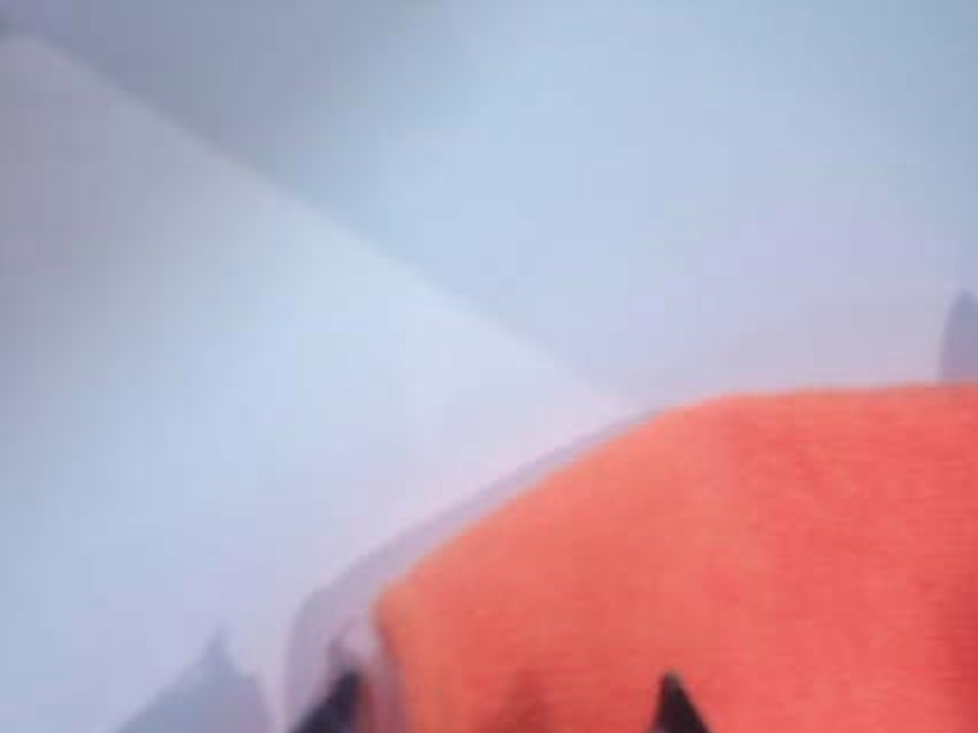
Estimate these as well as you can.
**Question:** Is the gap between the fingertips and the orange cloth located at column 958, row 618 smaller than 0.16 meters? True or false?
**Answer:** True.

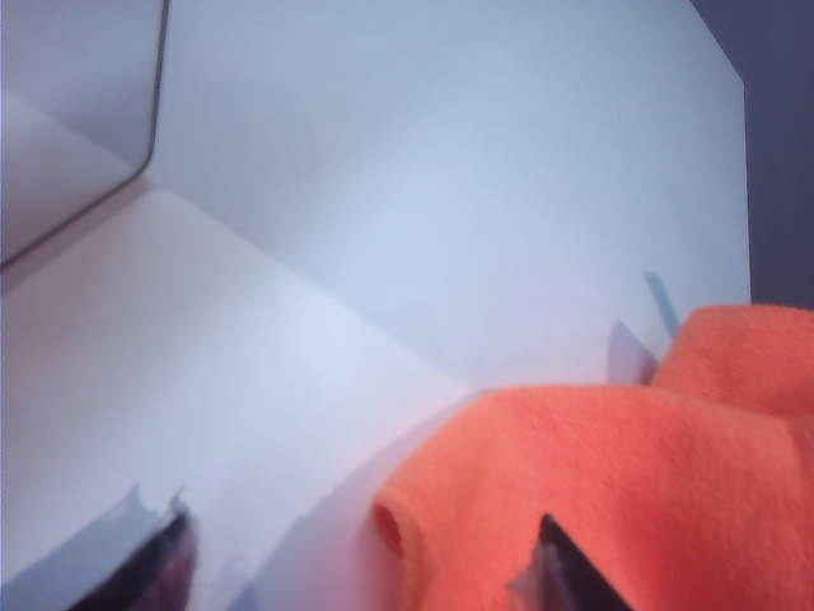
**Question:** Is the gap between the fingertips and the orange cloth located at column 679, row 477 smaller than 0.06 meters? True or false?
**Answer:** False.

